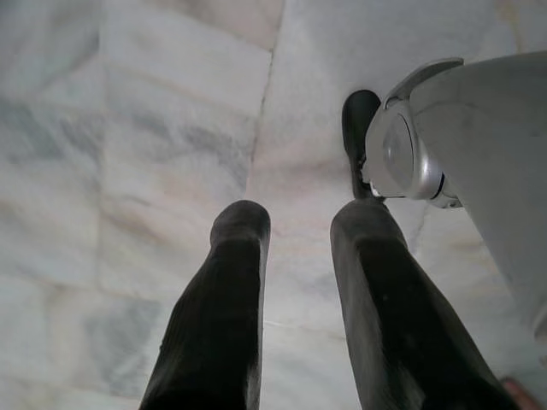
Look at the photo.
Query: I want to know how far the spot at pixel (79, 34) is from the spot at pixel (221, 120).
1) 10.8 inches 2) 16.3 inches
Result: 1
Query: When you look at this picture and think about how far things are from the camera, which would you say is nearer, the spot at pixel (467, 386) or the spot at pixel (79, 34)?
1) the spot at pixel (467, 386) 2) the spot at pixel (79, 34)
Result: 1
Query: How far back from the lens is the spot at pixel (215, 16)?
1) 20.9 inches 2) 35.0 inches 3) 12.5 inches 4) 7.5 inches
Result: 1
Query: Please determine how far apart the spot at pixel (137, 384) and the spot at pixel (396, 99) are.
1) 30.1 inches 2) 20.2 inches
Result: 1
